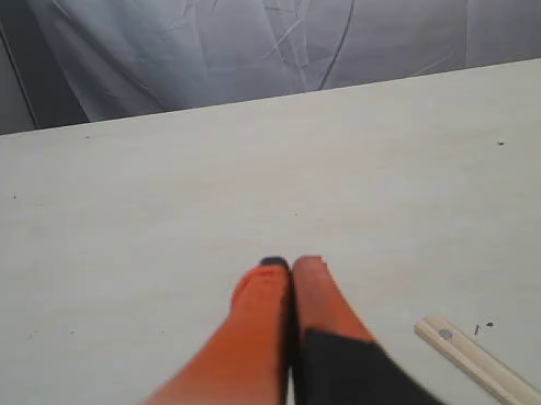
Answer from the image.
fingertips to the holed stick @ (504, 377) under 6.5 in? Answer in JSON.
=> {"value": false}
